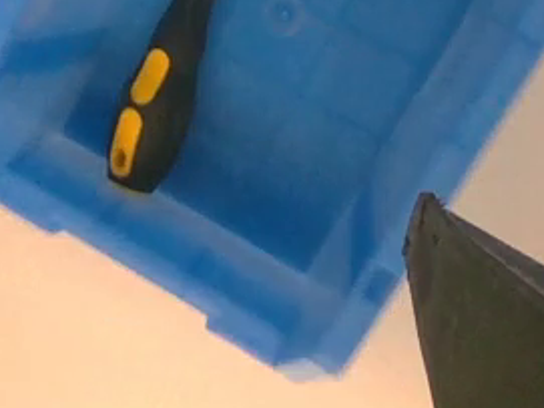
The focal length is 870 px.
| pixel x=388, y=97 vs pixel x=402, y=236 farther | Pixel x=388, y=97. |
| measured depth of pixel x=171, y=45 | 34.3 cm. |
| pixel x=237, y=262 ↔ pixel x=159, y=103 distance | 7.2 cm. |
